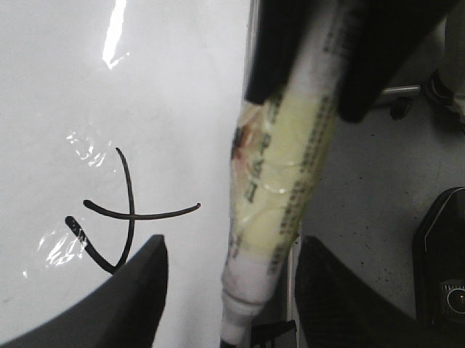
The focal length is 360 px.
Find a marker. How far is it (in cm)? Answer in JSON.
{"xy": [285, 132], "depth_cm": 8.1}
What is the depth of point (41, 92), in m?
0.207
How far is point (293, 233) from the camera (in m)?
0.091
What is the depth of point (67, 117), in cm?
21.1
